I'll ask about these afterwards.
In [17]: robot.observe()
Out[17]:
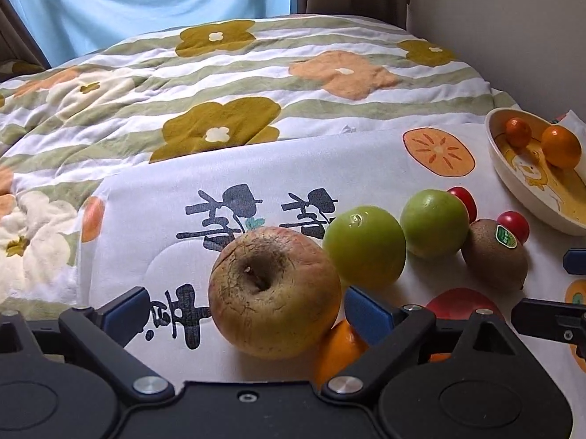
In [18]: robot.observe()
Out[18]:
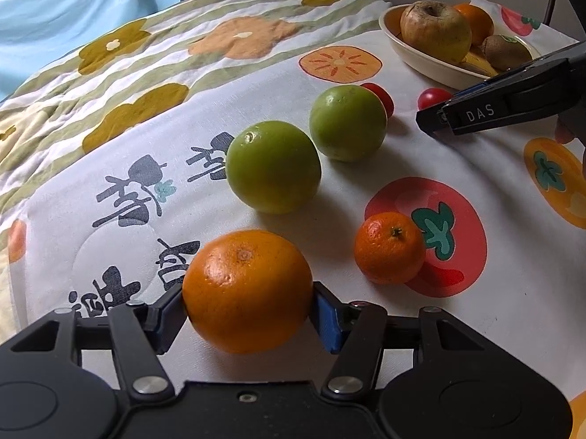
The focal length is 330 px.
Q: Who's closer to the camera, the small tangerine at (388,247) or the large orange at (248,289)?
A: The large orange
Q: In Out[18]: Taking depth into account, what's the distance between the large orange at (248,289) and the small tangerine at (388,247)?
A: 7.4 cm
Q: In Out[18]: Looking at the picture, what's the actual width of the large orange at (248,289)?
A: 5.4 cm
